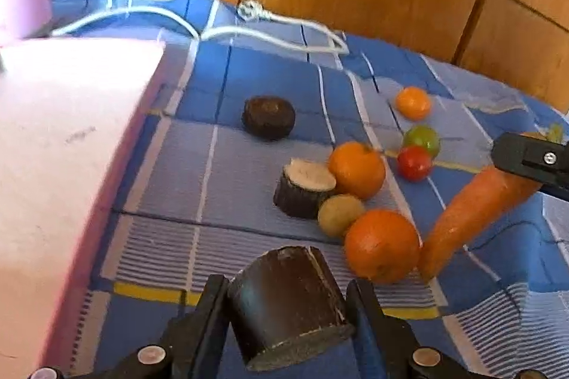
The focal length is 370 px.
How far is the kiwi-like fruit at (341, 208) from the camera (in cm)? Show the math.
Physical size ~ 2.6 cm
Edges: (322, 231), (353, 196)
Size in pixels = sqrt((353 - 322)**2 + (231 - 196)**2) = 47 px
Depth = focal length * physical size / size in pixels = 370 * 2.6 / 47 = 20.5 cm
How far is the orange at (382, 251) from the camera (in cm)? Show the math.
Physical size ~ 3.7 cm
Edges: (382, 209), (382, 283)
Size in pixels = 283 - 209 = 74 px
Depth = focal length * physical size / size in pixels = 370 * 3.7 / 74 = 18.5 cm
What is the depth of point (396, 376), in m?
0.071
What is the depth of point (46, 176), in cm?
18.5
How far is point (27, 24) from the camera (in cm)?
29.8
